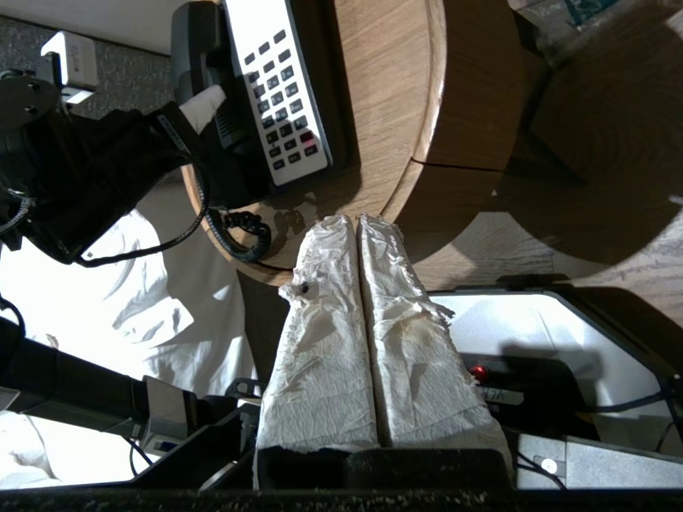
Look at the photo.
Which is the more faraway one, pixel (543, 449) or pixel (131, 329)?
Pixel (131, 329).
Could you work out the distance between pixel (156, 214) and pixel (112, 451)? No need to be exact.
513 mm
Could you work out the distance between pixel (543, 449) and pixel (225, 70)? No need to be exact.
I'd say 502 mm.
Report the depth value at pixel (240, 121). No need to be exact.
The camera is 453 mm from pixel (240, 121).
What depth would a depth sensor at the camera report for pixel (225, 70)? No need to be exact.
Maybe 444 mm.
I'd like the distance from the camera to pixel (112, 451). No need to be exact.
Around 932 mm.
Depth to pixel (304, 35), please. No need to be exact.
I'd say 384 mm.
